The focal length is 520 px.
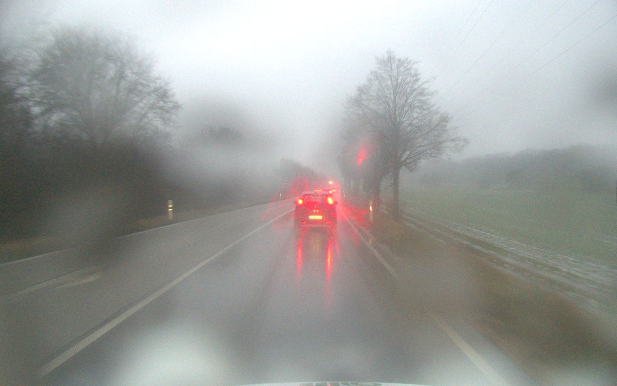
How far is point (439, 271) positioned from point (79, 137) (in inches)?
983

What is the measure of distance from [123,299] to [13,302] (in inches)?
54.3

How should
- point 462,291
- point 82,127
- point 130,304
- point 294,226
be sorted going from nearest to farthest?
point 130,304 → point 462,291 → point 294,226 → point 82,127

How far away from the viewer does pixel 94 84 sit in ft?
114

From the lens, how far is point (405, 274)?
31.2 ft

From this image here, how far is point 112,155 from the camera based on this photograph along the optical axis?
2928cm

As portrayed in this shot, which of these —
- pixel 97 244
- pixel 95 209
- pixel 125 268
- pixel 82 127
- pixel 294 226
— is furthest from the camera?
pixel 82 127

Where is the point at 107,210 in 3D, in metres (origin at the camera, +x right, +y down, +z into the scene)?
(-10.41, 0.99, 26.23)

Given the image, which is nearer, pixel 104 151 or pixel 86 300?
pixel 86 300

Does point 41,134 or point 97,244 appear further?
point 41,134

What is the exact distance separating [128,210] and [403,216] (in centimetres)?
2188

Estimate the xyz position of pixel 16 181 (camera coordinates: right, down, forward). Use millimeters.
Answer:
(-10439, -272, 18215)

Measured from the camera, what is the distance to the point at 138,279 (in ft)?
28.3

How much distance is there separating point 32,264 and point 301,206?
9.99 metres

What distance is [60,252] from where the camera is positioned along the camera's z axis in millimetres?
12122

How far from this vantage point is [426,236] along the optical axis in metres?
16.2

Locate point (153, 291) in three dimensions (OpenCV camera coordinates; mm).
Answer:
(-2358, 1423, 7618)

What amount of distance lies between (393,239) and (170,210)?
1183cm

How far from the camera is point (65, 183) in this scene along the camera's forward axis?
22030mm

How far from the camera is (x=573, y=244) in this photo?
3715 centimetres

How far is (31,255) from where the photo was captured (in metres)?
11.2

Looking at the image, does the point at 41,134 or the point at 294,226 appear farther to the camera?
the point at 41,134

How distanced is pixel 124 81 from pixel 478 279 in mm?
33144
